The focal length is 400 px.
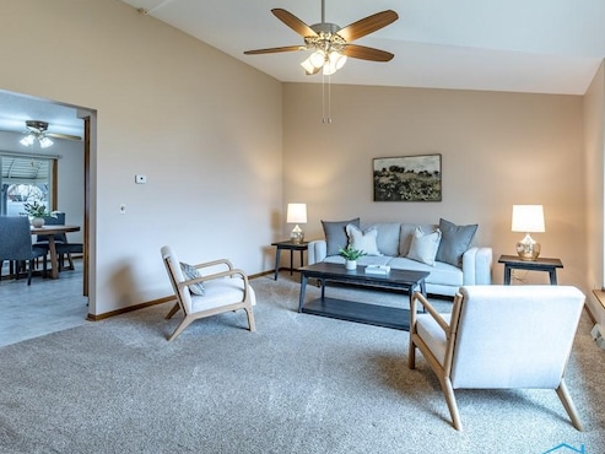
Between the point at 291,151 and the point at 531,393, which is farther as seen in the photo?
the point at 291,151

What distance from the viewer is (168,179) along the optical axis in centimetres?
482

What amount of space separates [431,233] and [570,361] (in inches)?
93.9

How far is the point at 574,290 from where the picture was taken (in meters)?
2.16

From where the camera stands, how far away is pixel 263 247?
6.66 meters

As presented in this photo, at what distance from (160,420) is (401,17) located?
12.5 ft

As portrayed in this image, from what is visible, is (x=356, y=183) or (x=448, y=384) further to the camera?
(x=356, y=183)

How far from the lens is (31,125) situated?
258 inches

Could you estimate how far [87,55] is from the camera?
153 inches

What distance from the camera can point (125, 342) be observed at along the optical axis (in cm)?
337

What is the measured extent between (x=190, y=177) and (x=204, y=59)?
1.61 meters

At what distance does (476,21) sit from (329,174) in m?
3.31

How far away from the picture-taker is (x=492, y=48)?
400 centimetres

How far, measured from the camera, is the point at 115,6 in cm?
416

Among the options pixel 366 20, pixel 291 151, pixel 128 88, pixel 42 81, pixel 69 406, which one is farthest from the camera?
pixel 291 151

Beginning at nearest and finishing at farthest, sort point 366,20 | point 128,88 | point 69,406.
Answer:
point 69,406 → point 366,20 → point 128,88

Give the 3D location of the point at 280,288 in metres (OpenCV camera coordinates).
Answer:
(-0.33, 0.89, 5.66)

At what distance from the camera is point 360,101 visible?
633 centimetres

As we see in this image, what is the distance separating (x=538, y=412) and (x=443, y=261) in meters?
2.95

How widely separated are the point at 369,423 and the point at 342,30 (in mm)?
2725

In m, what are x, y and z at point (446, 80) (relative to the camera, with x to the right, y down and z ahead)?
(1.83, -1.87, 5.28)

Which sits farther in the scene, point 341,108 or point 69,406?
point 341,108

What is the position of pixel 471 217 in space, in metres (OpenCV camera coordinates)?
(2.30, -0.12, 5.60)
